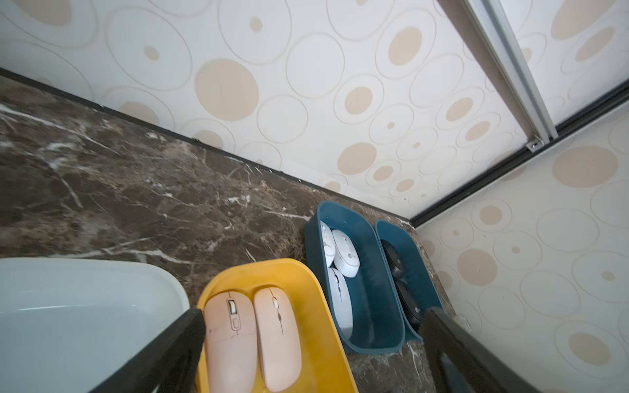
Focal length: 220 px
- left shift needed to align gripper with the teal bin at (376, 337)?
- no
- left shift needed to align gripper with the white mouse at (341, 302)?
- no
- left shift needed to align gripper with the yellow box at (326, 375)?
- no
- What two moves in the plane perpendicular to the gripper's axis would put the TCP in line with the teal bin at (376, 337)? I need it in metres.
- It's 0.115 m right and 0.295 m down in the gripper's frame.
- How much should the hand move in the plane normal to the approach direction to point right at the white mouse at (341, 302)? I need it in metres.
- It's 0.050 m right and 0.227 m down.
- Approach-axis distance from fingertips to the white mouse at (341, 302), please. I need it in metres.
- 0.192 m or so.
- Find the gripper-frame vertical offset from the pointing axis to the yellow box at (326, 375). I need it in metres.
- Move 0.235 m down.
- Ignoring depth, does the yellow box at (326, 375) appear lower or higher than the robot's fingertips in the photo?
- The yellow box at (326, 375) is lower in the photo.
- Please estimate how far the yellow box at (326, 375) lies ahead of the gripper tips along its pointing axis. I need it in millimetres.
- 93 mm or so.
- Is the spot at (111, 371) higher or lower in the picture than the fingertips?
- The spot at (111, 371) is lower in the picture.
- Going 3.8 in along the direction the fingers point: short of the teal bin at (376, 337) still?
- yes
